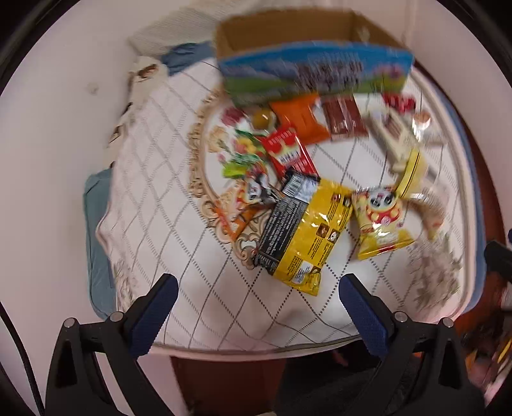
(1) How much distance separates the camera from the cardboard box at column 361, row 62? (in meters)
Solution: It's 0.155 m away.
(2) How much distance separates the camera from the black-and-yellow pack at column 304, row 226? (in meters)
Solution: It's 0.213 m away.
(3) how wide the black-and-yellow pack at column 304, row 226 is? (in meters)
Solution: Close to 0.080 m.
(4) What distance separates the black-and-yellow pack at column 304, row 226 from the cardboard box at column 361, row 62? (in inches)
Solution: 8.5 in or so.
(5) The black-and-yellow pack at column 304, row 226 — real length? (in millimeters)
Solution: Estimated 127 mm.
